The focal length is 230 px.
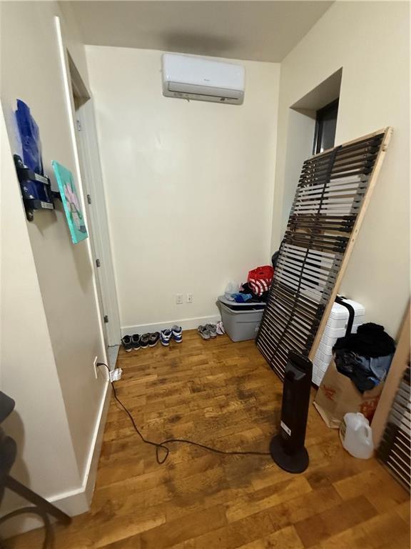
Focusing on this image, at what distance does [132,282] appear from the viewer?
7.86 feet

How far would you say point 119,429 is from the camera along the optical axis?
1472 millimetres

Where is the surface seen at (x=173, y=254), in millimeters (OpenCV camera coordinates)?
(-342, -214, 2418)

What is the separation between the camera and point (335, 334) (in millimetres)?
1570

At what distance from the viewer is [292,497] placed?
111cm

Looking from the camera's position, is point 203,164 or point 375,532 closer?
point 375,532

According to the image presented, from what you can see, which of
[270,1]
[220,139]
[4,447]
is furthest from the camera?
[220,139]

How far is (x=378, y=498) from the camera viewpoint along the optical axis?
3.62 feet

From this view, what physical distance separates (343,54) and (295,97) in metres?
0.52

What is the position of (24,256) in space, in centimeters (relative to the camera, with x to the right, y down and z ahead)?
(-61, -6, 78)

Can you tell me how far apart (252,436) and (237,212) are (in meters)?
1.97

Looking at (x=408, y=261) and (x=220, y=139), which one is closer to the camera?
(x=408, y=261)

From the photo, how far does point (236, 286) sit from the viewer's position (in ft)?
8.58

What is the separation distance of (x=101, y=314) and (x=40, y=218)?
39.2 inches

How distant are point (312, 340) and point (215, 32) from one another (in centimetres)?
246

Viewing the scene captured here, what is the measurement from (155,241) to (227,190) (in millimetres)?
905

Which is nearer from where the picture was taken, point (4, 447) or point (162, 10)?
point (4, 447)

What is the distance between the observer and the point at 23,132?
0.78m

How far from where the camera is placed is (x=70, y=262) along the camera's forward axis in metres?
1.17

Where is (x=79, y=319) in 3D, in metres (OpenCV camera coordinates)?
(-0.68, 0.25, 1.24)

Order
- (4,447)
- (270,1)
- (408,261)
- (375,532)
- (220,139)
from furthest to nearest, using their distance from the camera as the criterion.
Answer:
(220,139), (270,1), (408,261), (375,532), (4,447)

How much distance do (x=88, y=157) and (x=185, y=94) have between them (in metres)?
1.01

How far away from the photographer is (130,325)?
8.14 ft
